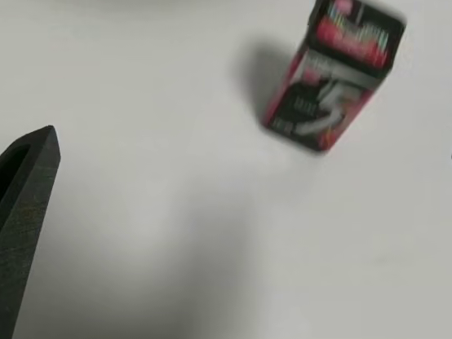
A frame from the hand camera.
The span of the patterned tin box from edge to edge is 41 mm.
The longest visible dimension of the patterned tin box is 82 mm.
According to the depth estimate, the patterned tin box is 239 mm from the camera.
